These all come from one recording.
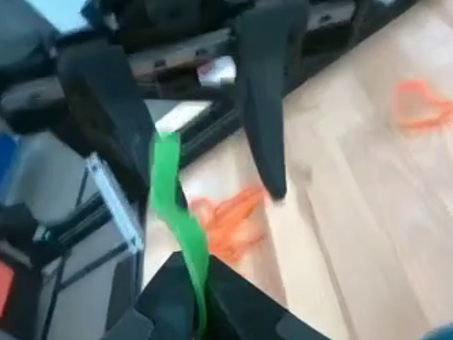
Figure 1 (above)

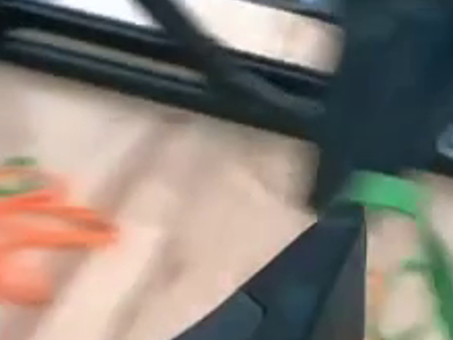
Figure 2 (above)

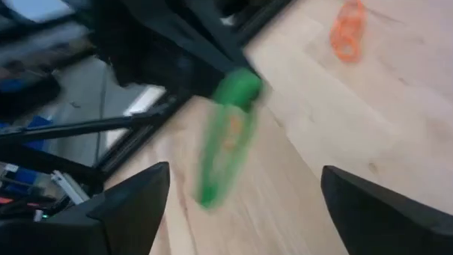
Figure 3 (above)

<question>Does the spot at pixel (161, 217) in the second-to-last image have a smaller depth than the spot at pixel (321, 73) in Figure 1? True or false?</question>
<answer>true</answer>
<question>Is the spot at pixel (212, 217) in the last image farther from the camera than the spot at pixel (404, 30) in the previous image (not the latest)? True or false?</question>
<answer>true</answer>
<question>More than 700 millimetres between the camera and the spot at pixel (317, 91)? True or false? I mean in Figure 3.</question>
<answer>false</answer>
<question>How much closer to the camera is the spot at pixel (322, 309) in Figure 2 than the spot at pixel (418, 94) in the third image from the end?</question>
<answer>375 millimetres</answer>
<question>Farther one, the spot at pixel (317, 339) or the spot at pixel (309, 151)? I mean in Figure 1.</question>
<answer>the spot at pixel (309, 151)</answer>
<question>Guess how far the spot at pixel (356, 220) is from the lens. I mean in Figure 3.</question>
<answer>~83 millimetres</answer>
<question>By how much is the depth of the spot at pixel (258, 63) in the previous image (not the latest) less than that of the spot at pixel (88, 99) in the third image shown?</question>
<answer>3107 millimetres</answer>
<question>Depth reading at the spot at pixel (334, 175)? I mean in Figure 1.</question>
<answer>~447 millimetres</answer>
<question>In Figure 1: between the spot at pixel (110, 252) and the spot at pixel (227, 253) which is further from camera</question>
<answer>the spot at pixel (110, 252)</answer>
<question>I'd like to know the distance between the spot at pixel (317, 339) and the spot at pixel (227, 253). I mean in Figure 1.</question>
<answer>~406 millimetres</answer>
